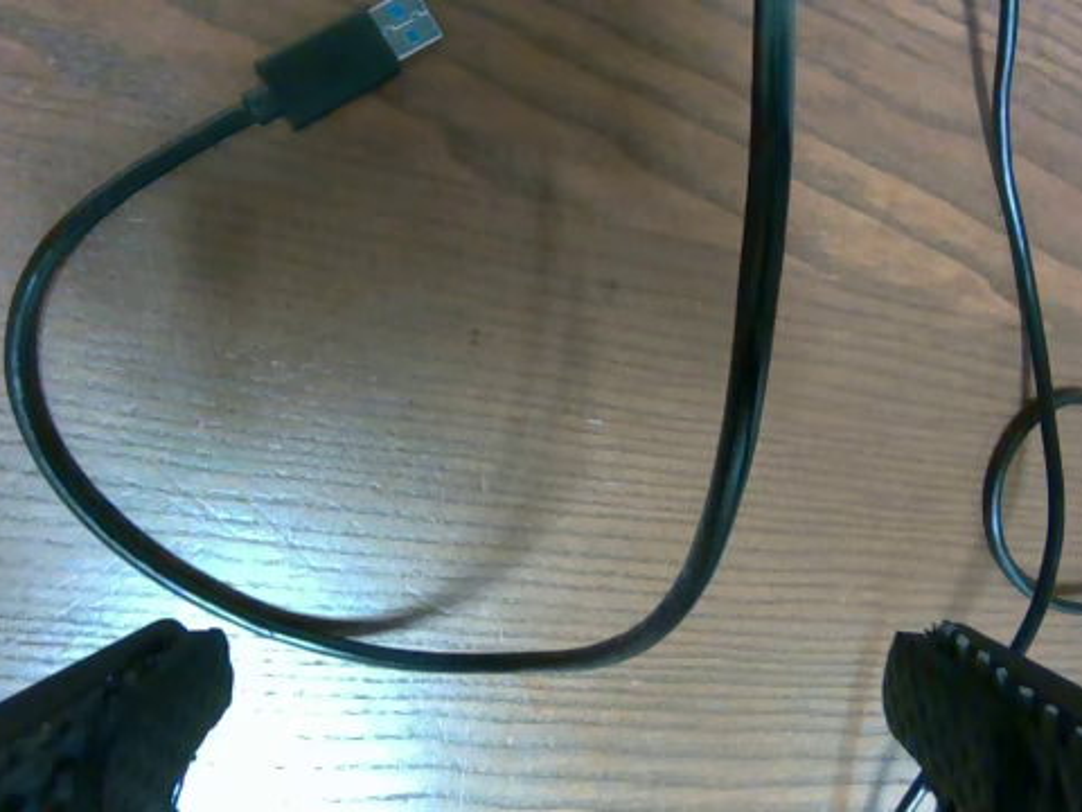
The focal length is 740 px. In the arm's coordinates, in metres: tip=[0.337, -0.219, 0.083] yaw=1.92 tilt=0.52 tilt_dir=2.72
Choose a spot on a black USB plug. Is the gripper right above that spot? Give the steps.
Black USB plug: pixel (323, 71)
Spot straight below the gripper: (420, 511)
Gap right in the picture ≈ -0.021 m
Gap up in the picture ≈ 0.100 m
Picture right, in the arm's axes = (cos(yaw), sin(yaw)) = (cos(1.92), sin(1.92)) = (-0.342, 0.940)
Picture up, in the arm's axes = (-sin(yaw), cos(yaw)) = (-0.940, -0.342)
Move = gap right · picture right + gap up · picture up = -0.021 · (-0.342, 0.940) + 0.100 · (-0.940, -0.342) = (-0.087, -0.054) m
Target = tip + move = (0.337, -0.219) + (-0.087, -0.054) = (0.250, -0.273) m
Length of the move = √((-0.087)² + (-0.054)²) = 0.102 m
Lined up (within 0.02 m)? 0.102 ≥ 0.02, so no
